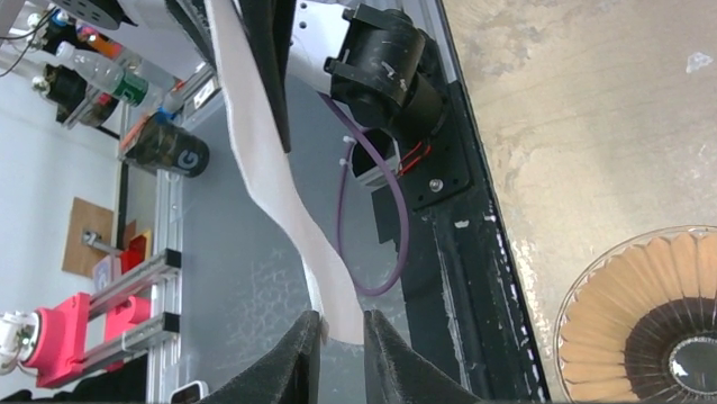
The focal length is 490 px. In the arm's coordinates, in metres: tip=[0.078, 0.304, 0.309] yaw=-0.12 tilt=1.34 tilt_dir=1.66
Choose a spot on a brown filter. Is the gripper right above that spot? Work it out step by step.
Brown filter: pixel (686, 323)
Going straight down, the gripper lands at: (603, 396)
Offset right in the image ≈ 0.073 m
Offset up in the image ≈ 0.018 m
Image right, in the arm's axes = (cos(yaw), sin(yaw)) = (cos(-0.12), sin(-0.12)) = (0.993, -0.120)
Image up, in the arm's axes = (-sin(yaw), cos(yaw)) = (0.120, 0.993)
Move = offset right × image right + offset up × image up = 0.073 × (0.993, -0.120) + 0.018 × (0.120, 0.993) = (0.075, 0.009) m
New position = tip + move = (0.078, 0.304) + (0.075, 0.009) = (0.153, 0.313) m
Length of the move = √(0.075² + 0.009²) = 0.076 m
Lined up (within 0.02 m)? 0.076 ≥ 0.02, so no
